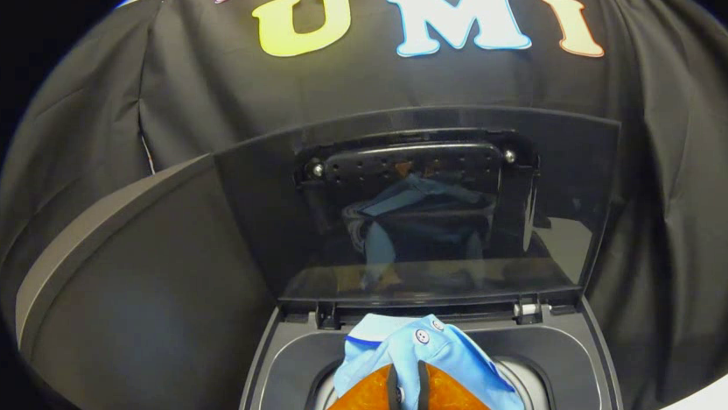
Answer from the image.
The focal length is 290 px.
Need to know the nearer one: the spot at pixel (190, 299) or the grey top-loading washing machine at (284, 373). spot at pixel (190, 299)
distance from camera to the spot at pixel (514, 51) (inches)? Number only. 23.4
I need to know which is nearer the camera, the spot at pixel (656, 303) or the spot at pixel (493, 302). spot at pixel (493, 302)
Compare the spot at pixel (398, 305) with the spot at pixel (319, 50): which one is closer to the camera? spot at pixel (398, 305)
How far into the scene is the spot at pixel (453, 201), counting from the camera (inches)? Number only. 9.1
